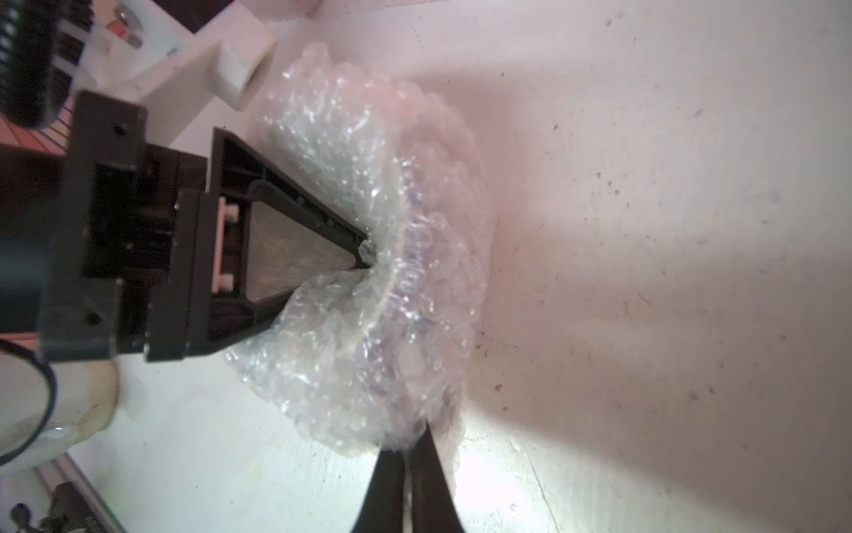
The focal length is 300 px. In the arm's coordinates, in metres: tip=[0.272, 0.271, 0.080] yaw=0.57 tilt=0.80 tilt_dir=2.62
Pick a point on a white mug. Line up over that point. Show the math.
White mug: pixel (82, 393)
Where the gripper would land: (471, 401)
Error right in the picture ≈ -0.364 m
Error up in the picture ≈ -0.020 m, ignoring height (the point only appears above the landing spot because of the viewpoint)
Picture right, in the arm's axes = (cos(yaw), sin(yaw)) = (cos(0.57), sin(0.57)) = (0.842, 0.540)
Picture up, in the arm's axes = (-sin(yaw), cos(yaw)) = (-0.540, 0.842)
Move = error right · picture right + error up · picture up = -0.364 · (0.842, 0.540) + (-0.020) · (-0.540, 0.842) = (-0.296, -0.213) m
New position = tip + move = (0.272, 0.271) + (-0.296, -0.213) = (-0.024, 0.058) m
Distance to move = √((-0.296)² + (-0.213)²) = 0.365 m
Already lined up (within 0.02 m)? 0.365 ≥ 0.02, so no
